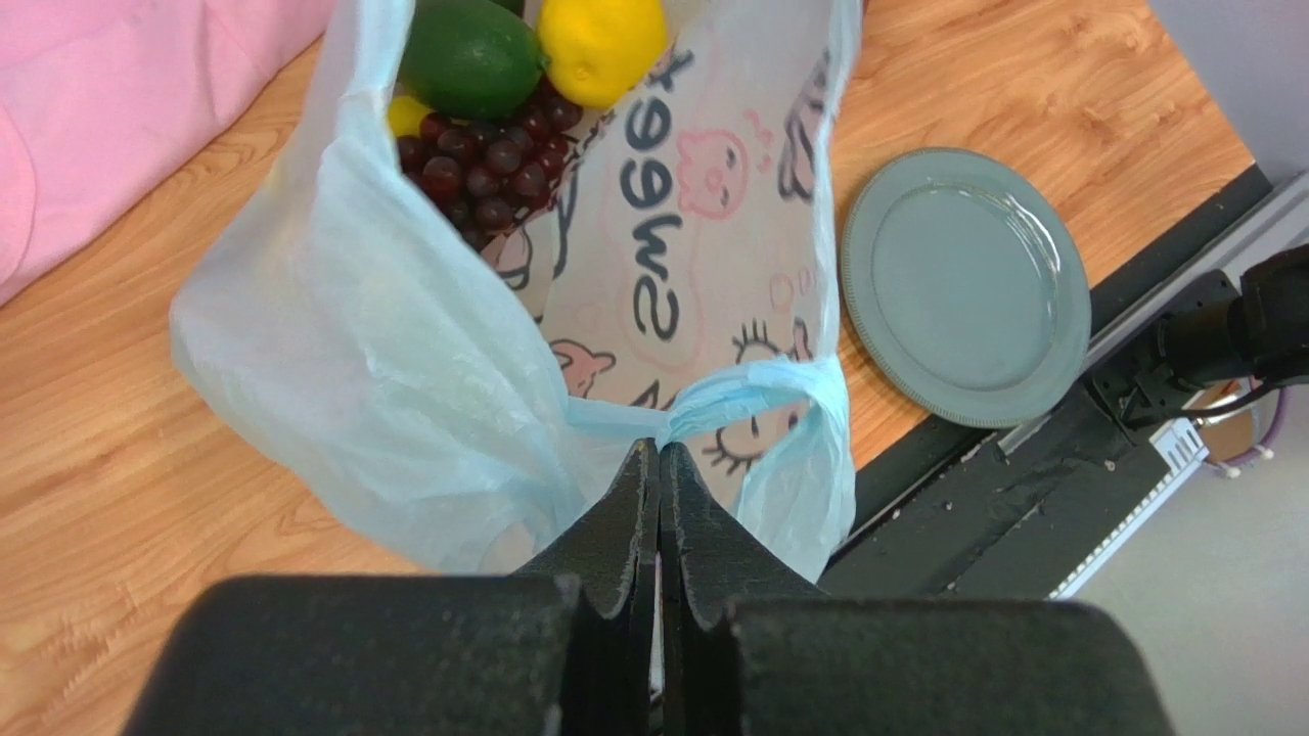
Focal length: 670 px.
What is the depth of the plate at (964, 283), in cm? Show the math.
Real size ≈ 22.2 cm
Edges: (899, 156), (1031, 420)
Apparent size = √((1031 − 899)² + (420 − 156)²) = 295 px
Distance = focal length × real size / apparent size = 670 × 22.2 / 295 = 50.4 cm
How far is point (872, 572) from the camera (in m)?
0.448
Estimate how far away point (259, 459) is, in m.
0.368
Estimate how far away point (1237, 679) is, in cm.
50.6
